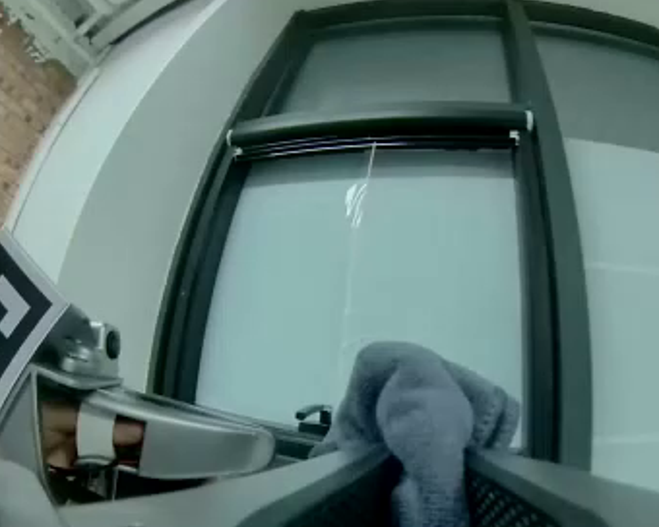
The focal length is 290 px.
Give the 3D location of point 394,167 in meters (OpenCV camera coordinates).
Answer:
(0.162, -0.259, 0.763)

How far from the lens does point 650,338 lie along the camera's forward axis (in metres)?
0.324

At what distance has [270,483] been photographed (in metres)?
0.068

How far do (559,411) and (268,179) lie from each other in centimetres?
97.2

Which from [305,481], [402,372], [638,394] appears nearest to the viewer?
[305,481]

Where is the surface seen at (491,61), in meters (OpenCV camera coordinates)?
(0.495, -0.725, 0.816)

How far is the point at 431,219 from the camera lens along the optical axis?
656 millimetres

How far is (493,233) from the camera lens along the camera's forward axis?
22.67 inches

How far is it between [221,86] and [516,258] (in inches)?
39.87

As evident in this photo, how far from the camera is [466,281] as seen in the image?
1.850 ft

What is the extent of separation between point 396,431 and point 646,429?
0.605 meters

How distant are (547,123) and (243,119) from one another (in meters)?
0.912

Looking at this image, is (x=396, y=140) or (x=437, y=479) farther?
(x=396, y=140)

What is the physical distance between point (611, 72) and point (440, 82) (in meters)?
0.579

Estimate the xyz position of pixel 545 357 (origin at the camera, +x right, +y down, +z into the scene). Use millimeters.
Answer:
(352, 153, 378)

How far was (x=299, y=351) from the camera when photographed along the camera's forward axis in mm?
680

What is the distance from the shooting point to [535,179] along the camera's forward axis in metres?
0.507

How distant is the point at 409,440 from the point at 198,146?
3.191 ft

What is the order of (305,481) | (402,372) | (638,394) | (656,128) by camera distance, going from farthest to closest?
(656,128), (638,394), (402,372), (305,481)

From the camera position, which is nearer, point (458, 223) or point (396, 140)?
point (458, 223)

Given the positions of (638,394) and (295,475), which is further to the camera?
(638,394)

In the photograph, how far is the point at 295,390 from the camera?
64.8 cm

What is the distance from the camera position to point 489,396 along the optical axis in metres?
0.088
